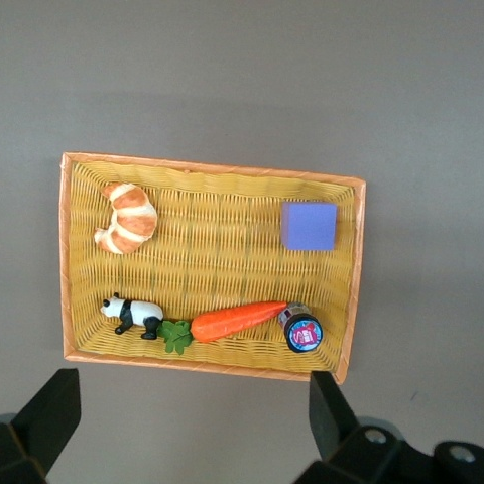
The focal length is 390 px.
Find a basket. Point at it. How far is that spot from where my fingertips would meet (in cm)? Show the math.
Where the fingertips would meet: at (194, 394), depth ≈ 16.4 cm
Basket: at (214, 254), depth ≈ 57.5 cm
Forward = object depth - fingertip depth = 57.5 - 16.4 = 41.1 cm
Right of the fingertips ≈ 0.3 cm
Down from the fingertips ≈ -5.0 cm
Distance = √(forward² + right² + down²) = √(41.1² + 0.3² + (-5.0)²) = 41.4 cm
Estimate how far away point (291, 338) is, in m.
0.501
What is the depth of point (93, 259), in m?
0.564
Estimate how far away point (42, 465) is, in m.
0.121
